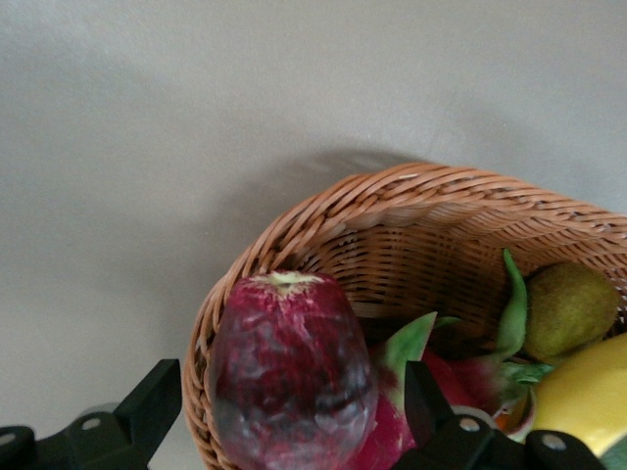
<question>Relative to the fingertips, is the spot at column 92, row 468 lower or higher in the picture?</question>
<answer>lower</answer>
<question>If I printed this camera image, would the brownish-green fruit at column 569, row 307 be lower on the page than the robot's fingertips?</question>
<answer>no</answer>
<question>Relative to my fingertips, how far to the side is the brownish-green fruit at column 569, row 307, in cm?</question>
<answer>16.8 cm right</answer>
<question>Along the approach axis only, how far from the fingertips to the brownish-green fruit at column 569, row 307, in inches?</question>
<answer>2.8 in</answer>
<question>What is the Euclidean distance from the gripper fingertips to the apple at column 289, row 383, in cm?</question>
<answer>3.0 cm</answer>
